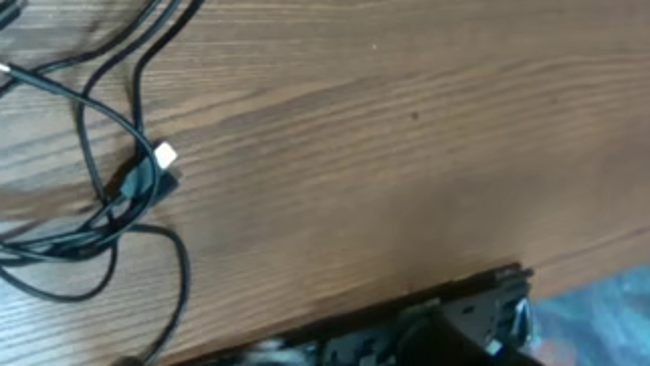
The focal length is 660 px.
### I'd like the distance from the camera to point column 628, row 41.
64.5 centimeters

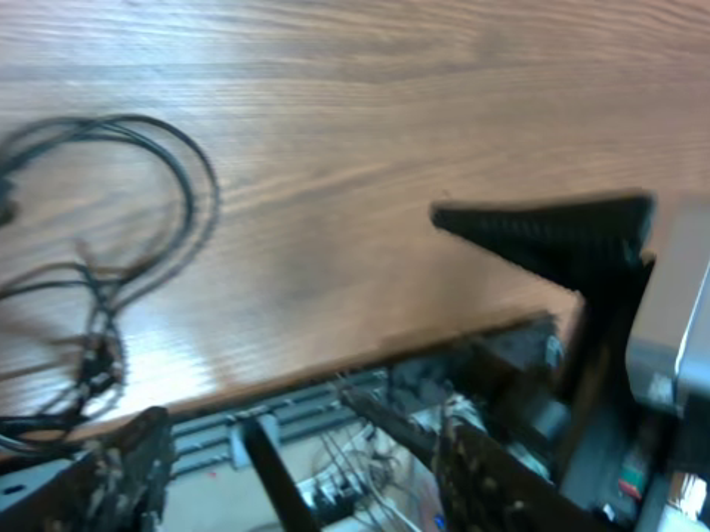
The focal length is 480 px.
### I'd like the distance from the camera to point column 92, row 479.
6.1 centimeters

